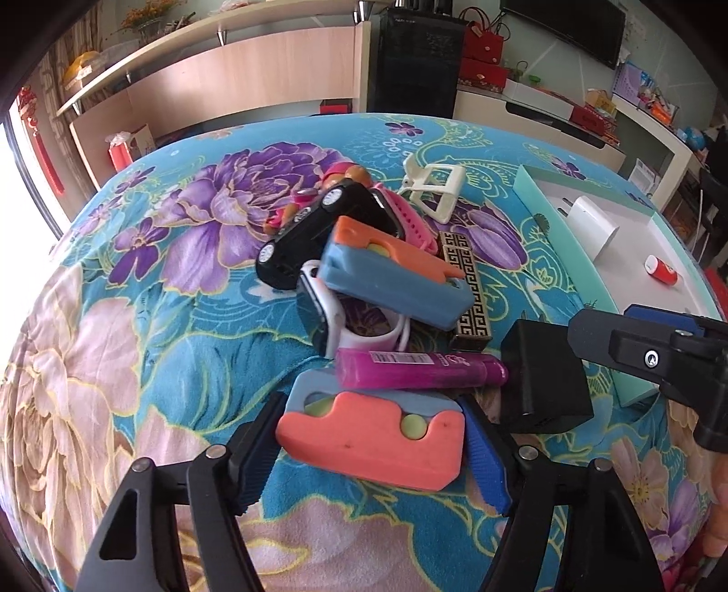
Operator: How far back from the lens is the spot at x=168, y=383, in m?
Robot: 0.118
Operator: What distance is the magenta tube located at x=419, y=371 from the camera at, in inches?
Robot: 4.1
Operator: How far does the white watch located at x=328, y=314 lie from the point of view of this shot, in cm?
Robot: 11.1
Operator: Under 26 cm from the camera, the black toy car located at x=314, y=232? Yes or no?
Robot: Yes.
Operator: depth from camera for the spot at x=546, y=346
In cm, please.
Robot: 11.1
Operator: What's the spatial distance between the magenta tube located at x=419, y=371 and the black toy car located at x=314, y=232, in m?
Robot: 0.081
